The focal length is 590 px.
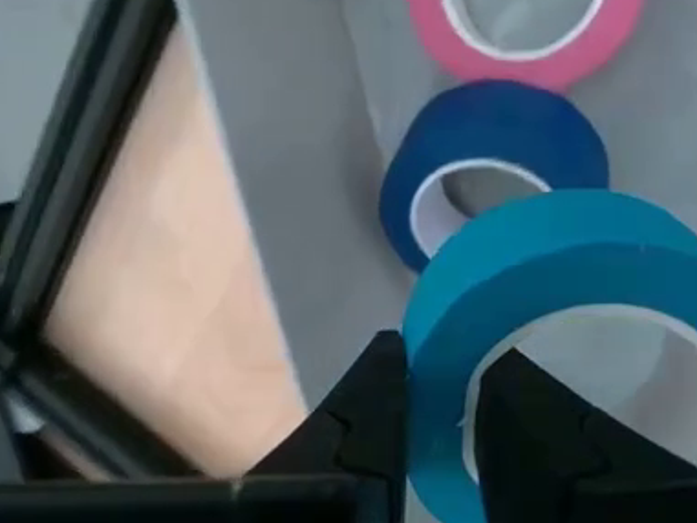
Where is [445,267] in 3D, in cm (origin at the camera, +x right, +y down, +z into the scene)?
(1.6, 0.1, 9.5)

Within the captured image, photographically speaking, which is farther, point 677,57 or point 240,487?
point 677,57

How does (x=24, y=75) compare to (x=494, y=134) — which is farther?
(x=24, y=75)

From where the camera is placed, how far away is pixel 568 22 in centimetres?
16.2

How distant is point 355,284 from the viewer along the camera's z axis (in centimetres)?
16.5

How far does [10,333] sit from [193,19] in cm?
20.7

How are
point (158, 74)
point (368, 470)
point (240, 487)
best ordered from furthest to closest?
point (158, 74) → point (368, 470) → point (240, 487)

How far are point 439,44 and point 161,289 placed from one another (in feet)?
0.507

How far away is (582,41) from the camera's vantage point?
14.5cm

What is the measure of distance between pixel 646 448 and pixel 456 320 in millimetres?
31

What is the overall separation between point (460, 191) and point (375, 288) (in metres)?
0.039

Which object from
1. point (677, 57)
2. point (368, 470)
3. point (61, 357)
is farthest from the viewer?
point (61, 357)

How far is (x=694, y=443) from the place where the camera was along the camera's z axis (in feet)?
0.316

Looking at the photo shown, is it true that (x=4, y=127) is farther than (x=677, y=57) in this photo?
Yes

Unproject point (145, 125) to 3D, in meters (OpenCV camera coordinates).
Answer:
(-0.077, -0.052, 0.228)

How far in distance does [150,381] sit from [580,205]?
0.736 feet

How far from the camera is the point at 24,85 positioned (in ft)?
4.120

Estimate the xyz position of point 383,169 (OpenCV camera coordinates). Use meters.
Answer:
(0.012, -0.031, 0.199)

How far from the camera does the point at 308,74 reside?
15.9cm

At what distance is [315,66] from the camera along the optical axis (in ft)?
0.533

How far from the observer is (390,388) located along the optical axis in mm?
81

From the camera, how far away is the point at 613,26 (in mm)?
142

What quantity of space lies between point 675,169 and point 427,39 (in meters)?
0.082
